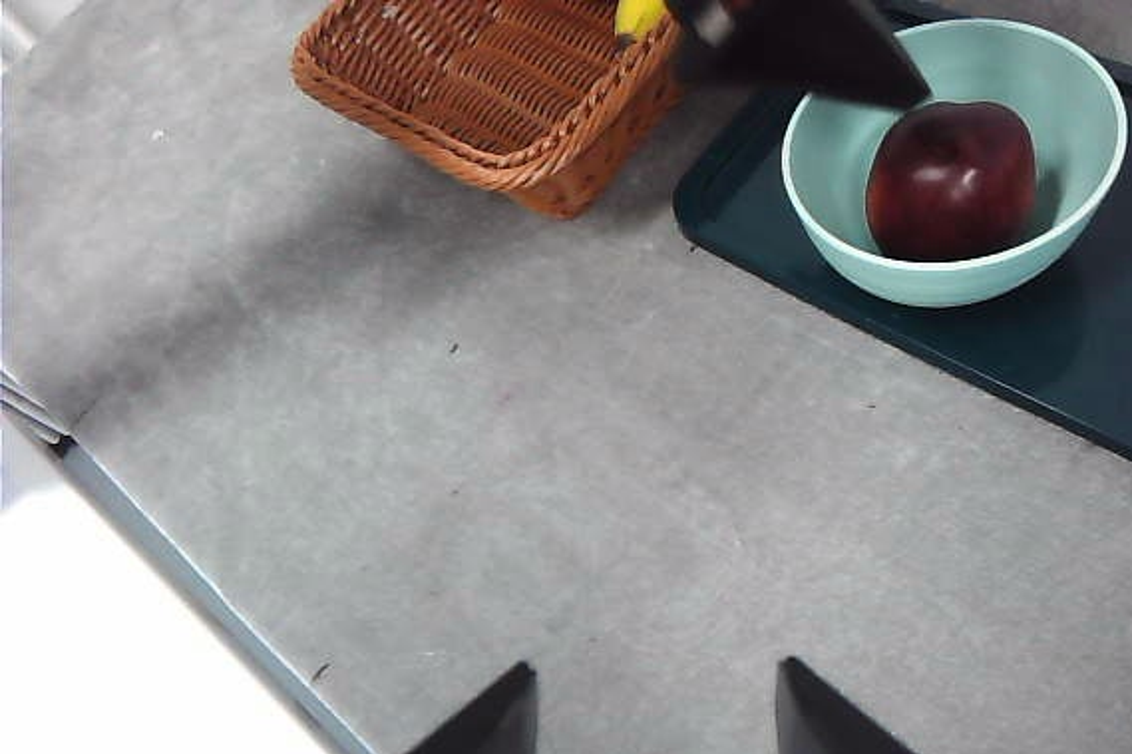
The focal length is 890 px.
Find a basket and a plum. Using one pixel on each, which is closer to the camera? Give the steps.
Basket: at (478, 78), depth: about 49.4 cm
Plum: at (951, 180), depth: about 32.2 cm
Depths: 32.2 < 49.4
Closer to the camera: plum
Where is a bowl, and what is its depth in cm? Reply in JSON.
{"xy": [1073, 118], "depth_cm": 34.0}
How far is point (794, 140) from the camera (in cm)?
35.1
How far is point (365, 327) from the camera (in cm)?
44.7
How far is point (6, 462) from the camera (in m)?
0.473
